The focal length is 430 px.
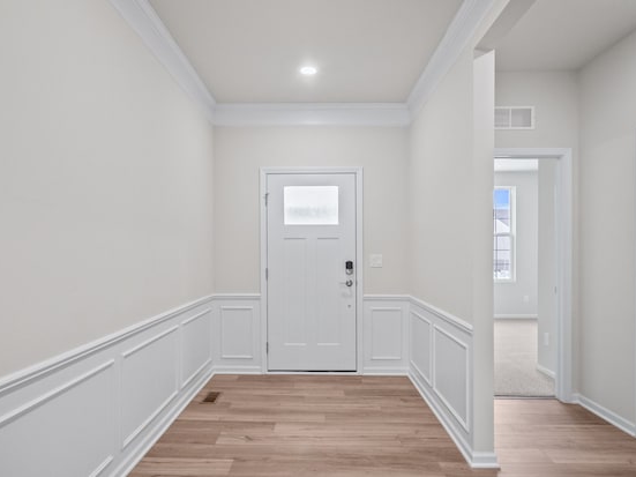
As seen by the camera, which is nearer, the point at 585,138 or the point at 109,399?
the point at 109,399

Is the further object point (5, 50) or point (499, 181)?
point (499, 181)

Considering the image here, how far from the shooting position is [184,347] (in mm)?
3538

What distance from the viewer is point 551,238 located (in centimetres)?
451

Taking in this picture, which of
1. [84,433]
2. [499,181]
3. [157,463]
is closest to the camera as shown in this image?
[84,433]

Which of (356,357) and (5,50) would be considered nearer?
(5,50)

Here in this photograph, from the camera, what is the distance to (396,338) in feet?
15.0

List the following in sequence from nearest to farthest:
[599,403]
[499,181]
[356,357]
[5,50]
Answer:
[5,50], [599,403], [356,357], [499,181]

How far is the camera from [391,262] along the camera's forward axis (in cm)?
458

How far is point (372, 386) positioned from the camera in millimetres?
4157

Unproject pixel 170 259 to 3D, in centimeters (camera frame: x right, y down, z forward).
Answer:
(-111, 16, 323)

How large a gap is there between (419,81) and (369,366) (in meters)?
2.85

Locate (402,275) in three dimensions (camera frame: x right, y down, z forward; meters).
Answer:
(0.89, 0.39, 4.58)

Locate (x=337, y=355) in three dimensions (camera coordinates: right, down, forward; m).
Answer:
(0.21, 1.23, 4.56)

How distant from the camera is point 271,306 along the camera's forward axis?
4556 millimetres

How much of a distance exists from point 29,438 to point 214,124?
11.5ft

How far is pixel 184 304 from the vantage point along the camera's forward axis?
3550mm

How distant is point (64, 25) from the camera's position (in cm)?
185

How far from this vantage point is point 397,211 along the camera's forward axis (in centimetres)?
458

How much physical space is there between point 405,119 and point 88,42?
10.5ft

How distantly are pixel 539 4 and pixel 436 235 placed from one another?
1694 mm

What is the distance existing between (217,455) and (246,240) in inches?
89.2

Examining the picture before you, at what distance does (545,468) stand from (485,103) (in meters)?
2.22
